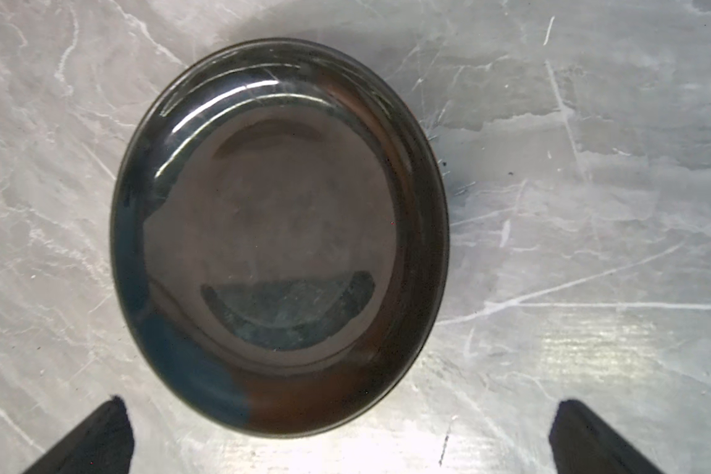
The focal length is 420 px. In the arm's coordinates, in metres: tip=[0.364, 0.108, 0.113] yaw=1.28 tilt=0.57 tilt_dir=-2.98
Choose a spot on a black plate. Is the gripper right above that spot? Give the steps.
Black plate: at (281, 212)
Spot straight below the gripper: (391, 332)
Error right in the picture ≈ -0.050 m
Error up in the picture ≈ 0.042 m
Picture right, in the arm's axes = (cos(yaw), sin(yaw)) = (cos(1.28), sin(1.28)) = (0.287, 0.958)
Picture up, in the arm's axes = (-sin(yaw), cos(yaw)) = (-0.958, 0.287)
Move = error right * picture right + error up * picture up = -0.050 * (0.287, 0.958) + 0.042 * (-0.958, 0.287) = (-0.055, -0.036) m
Goal = tip + move = (0.364, 0.108) + (-0.055, -0.036) = (0.309, 0.072) m
Distance to move = sqrt((-0.055)^2 + (-0.036)^2) = 0.066 m
Lined up (within 0.02 m)? 0.066 >= 0.02, so no
